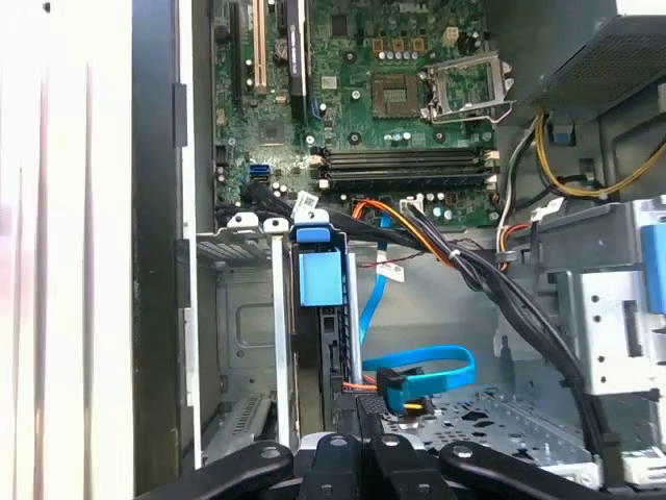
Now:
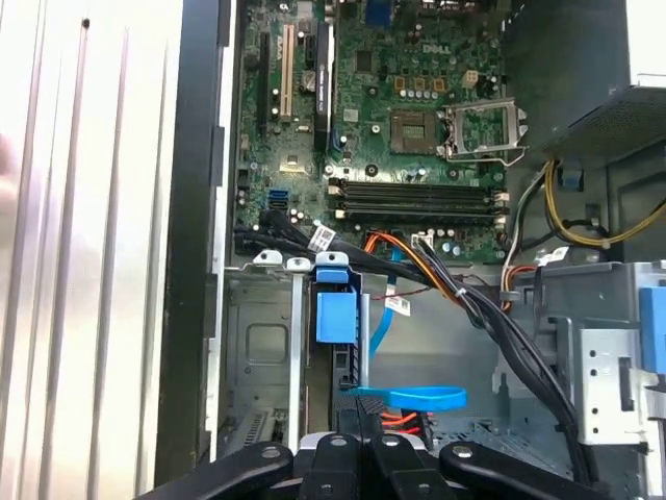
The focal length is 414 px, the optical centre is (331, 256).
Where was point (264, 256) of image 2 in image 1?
[239, 219]
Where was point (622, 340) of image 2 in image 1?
[625, 282]
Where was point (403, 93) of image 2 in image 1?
[382, 55]
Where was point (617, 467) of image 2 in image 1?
[628, 416]
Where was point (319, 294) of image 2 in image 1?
[301, 255]
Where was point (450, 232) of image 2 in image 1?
[440, 196]
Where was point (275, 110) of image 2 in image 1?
[249, 82]
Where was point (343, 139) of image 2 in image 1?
[323, 107]
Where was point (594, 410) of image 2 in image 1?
[600, 359]
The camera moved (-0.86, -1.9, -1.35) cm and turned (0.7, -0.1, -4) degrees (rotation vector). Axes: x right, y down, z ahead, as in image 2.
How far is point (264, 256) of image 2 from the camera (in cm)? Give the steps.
In image 1: (239, 219)
Lens distortion: small
Corrected for the turn = (239, 219) rotated by (-0.7, 0.1, 4) degrees = (242, 218)
Shift in y = 218 - 256 = -38 px
Pixels from centre = 218 - 256 = -38 px
Depth = (focal length × move down - pixels from centre × move ahead) / shift = (414 × (-1.9) - (-38) × (-1.35)) / (-38) = (-786.6 - 51.3) / (-38) = -837.9 / (-38) = 22.1 cm
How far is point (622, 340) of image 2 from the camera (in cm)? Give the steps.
In image 1: (625, 282)
Lens distortion: small
Corrected for the turn = (625, 282) rotated by (-0.7, 0.1, 4) degrees = (624, 308)
Shift in y = 308 - 340 = -32 px
Pixels from centre = 308 - 256 = 52 px
Depth = (focal length × move down - pixels from centre × move ahead) / shift = (414 × (-1.9) - 52 × (-1.35)) / (-32) = (-786.6 - (-70.2)) / (-32) = -716.4 / (-32) = 22.4 cm
